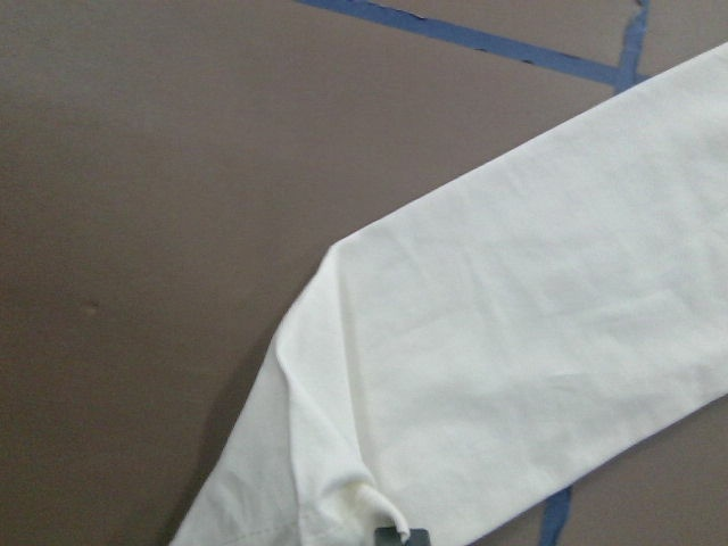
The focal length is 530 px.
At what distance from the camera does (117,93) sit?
0.743 ft

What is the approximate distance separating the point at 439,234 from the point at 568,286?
5.8 centimetres

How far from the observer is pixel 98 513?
19.1cm

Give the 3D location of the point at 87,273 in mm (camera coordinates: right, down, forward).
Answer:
(-110, -1, 209)

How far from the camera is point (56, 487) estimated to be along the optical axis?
0.628 ft

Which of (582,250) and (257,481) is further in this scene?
(582,250)

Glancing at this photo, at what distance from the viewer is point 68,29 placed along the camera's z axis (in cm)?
23.1

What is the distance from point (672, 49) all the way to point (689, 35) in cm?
1.3

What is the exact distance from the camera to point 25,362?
0.200 metres

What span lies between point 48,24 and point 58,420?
0.170 m

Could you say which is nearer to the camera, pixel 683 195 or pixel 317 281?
pixel 317 281

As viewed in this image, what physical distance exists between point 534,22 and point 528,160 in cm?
7.2

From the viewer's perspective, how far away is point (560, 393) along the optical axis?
21.3cm

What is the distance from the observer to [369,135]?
0.231m

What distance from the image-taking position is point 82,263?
0.210 metres

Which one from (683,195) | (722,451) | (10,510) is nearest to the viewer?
(10,510)

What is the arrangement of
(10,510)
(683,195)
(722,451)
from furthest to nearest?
1. (683,195)
2. (722,451)
3. (10,510)

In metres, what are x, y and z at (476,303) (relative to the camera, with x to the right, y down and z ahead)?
(0.046, 0.011, 0.218)

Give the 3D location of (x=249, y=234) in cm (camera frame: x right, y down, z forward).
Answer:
(-4.7, -1.7, 21.8)

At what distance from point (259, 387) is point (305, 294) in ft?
0.132

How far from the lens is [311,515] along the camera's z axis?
177 mm

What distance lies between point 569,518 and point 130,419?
172mm

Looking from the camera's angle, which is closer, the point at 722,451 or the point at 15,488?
the point at 15,488
